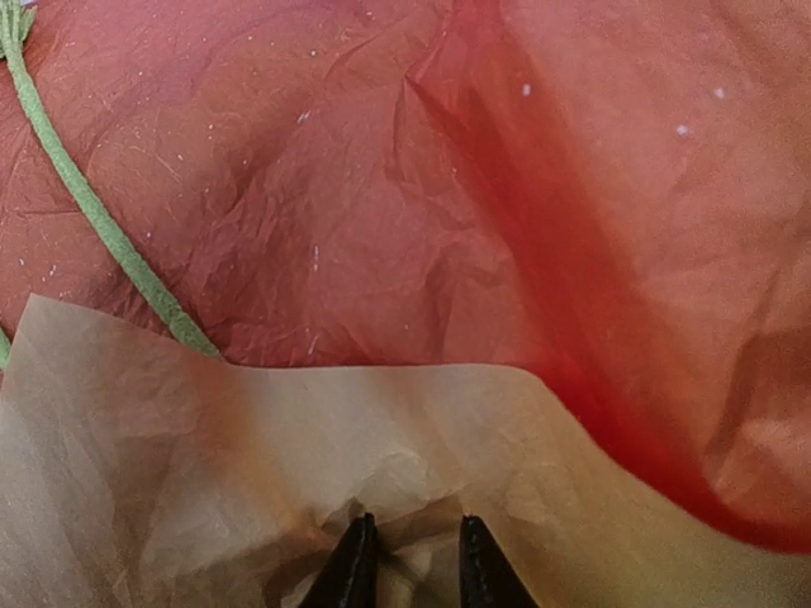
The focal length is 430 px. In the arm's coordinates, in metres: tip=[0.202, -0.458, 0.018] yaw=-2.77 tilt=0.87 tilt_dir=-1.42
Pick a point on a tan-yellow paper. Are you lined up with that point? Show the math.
Tan-yellow paper: pixel (172, 478)
Going straight down, the gripper lands at: (417, 535)
Error right in the image ≈ -0.062 m
Error up in the image ≈ 0.010 m
Image right, in the arm's axes = (cos(yaw), sin(yaw)) = (cos(-2.77), sin(-2.77)) = (-0.932, -0.363)
Image up, in the arm's axes = (-sin(yaw), cos(yaw)) = (0.363, -0.932)
Move = error right · image right + error up · image up = -0.062 · (-0.932, -0.363) + 0.010 · (0.363, -0.932) = (0.061, 0.013) m
Target = tip + move = (0.202, -0.458) + (0.061, 0.013) = (0.263, -0.445) m
Distance to move = √(0.061² + 0.013²) = 0.062 m
Lined up (within 0.02 m)? 0.062 ≥ 0.02, so no
